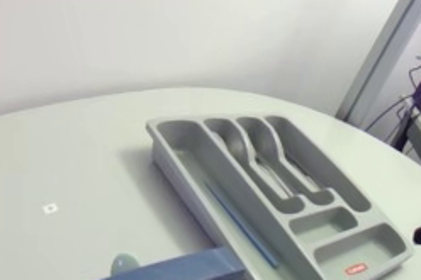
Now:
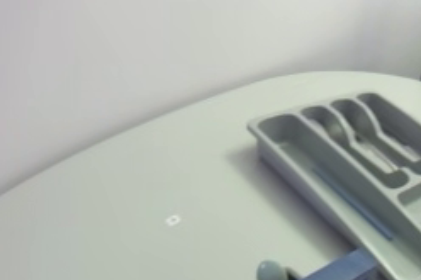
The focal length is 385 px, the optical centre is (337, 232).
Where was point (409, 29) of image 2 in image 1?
[334, 68]
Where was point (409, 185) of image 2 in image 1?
[304, 213]
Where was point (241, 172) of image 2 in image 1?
[131, 173]
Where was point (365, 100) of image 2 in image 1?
[273, 123]
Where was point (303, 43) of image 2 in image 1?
[224, 58]
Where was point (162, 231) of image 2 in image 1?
[35, 218]
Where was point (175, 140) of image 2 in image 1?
[73, 127]
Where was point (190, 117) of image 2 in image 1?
[94, 109]
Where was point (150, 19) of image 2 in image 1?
out of view
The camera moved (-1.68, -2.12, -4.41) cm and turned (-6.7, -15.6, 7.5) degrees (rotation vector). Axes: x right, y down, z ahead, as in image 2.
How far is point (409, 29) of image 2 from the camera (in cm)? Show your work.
Same point in image 1: (334, 68)
Lens distortion: too large to triangulate
Depth by eye ≈ 113.1 cm
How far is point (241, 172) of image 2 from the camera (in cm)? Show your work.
Same point in image 1: (131, 173)
Lens distortion: too large to triangulate
Depth by eye ≈ 57.8 cm
